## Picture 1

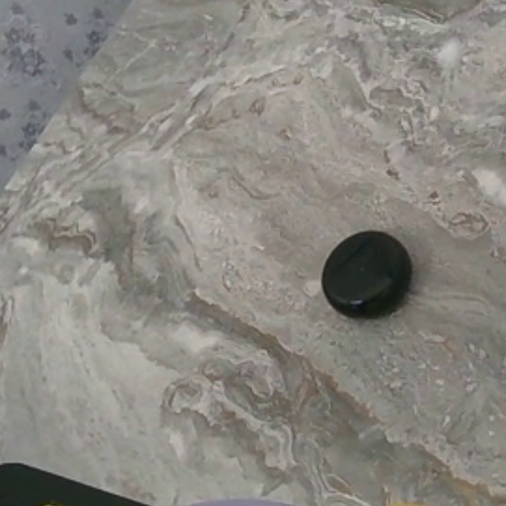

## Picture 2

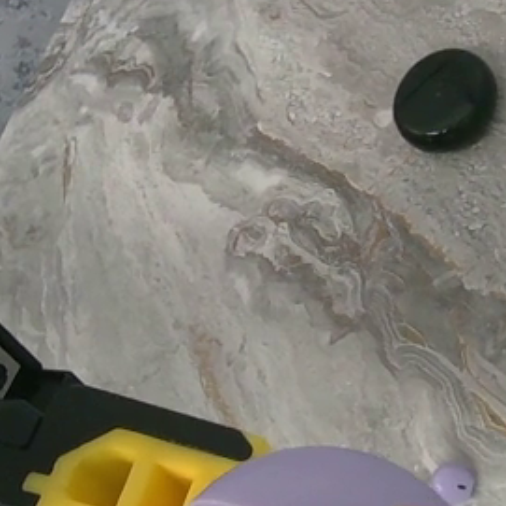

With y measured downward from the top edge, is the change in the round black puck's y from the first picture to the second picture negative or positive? negative
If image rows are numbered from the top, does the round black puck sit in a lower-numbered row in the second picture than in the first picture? yes
